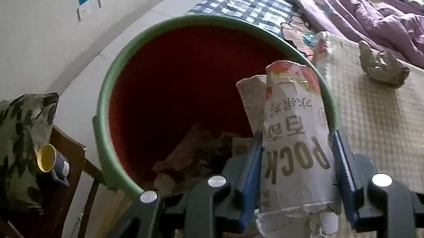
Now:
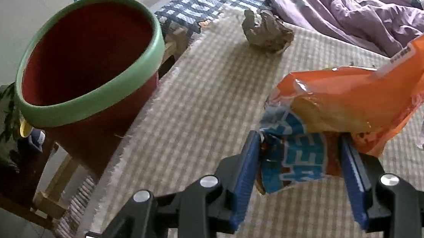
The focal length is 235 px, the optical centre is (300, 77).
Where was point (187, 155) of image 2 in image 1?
hidden
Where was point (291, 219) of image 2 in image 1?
out of view
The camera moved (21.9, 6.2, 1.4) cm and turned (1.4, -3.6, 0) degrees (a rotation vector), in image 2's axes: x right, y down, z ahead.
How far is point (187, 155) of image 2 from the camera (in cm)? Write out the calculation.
In image 1: hidden, so can't triangulate
Depth by eye ~ 21.4 cm
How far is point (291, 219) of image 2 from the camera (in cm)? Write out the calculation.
In image 1: out of view, so can't triangulate
Depth by eye ~ 19.8 cm
